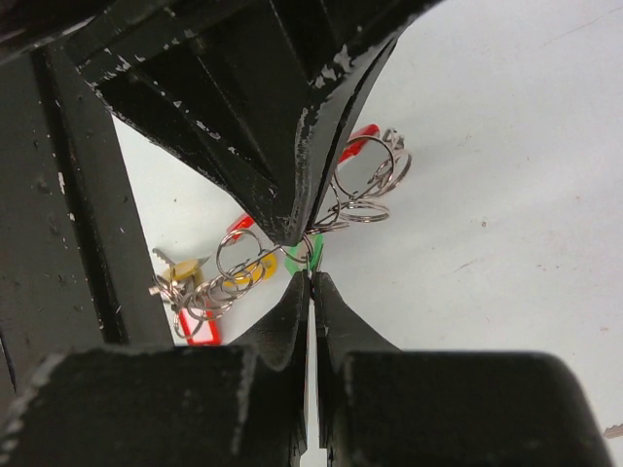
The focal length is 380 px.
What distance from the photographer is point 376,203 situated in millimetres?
285

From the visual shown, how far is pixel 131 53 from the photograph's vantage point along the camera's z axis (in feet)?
0.256

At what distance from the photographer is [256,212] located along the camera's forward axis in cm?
13.4

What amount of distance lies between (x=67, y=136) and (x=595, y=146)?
16.42 inches

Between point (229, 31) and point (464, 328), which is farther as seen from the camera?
point (464, 328)

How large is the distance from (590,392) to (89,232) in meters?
0.404

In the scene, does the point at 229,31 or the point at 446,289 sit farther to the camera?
the point at 446,289

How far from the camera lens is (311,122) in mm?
81

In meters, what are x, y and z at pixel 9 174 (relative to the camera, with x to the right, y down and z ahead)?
(-0.209, -0.042, 0.256)

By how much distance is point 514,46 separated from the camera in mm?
312

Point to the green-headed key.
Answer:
(302, 254)

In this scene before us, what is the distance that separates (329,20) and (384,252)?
0.237m

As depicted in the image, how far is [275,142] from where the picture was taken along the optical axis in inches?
3.95

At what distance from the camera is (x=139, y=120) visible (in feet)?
0.338

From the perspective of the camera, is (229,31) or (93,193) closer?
(229,31)

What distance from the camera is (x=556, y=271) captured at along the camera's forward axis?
0.304 meters

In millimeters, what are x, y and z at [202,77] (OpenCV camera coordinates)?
(-28, -39, 93)

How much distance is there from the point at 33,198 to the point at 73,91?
83mm
